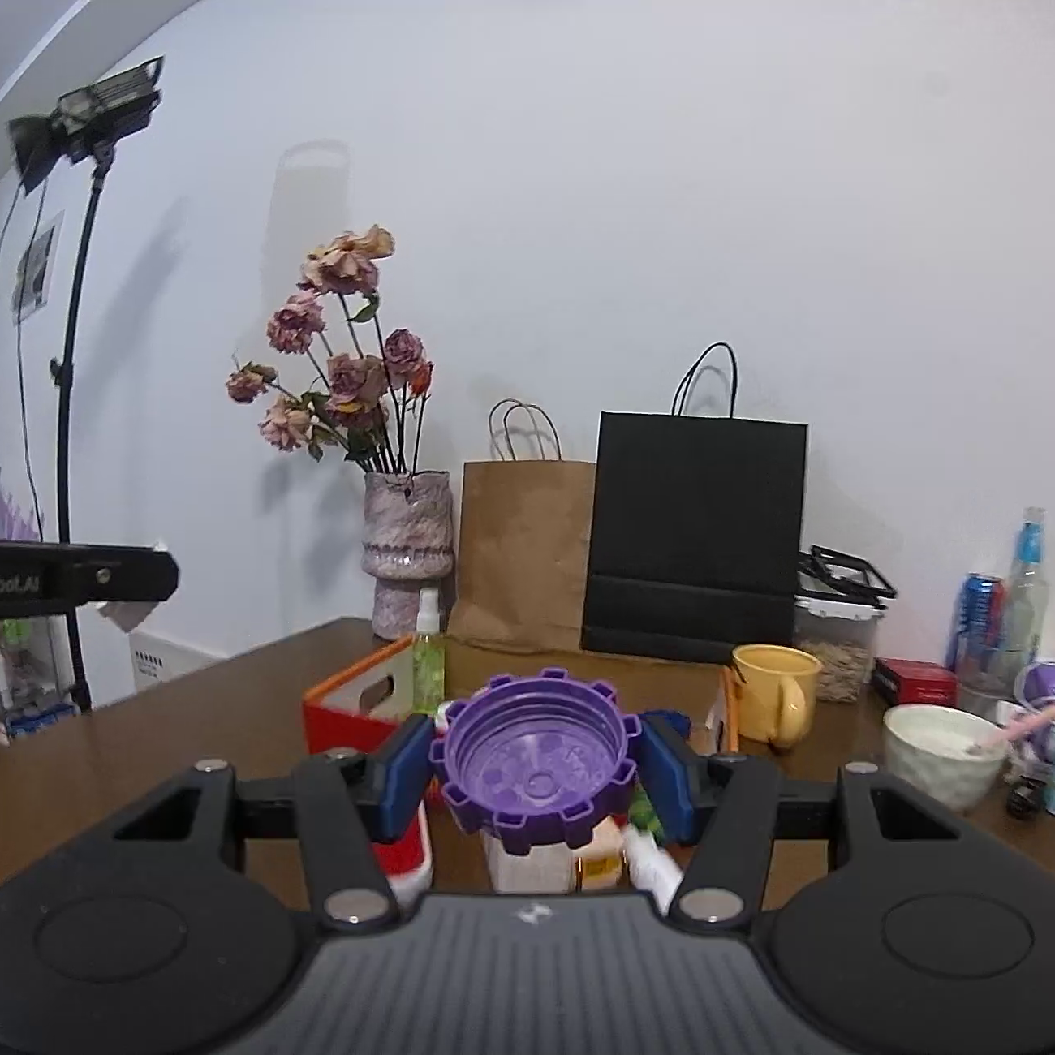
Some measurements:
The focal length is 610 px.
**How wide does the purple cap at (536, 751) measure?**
Best guess: 4.2 cm.

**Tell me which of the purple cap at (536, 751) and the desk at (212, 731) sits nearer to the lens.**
That would be the purple cap.

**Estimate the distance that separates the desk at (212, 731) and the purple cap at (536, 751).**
Roughly 51.4 cm in a straight line.

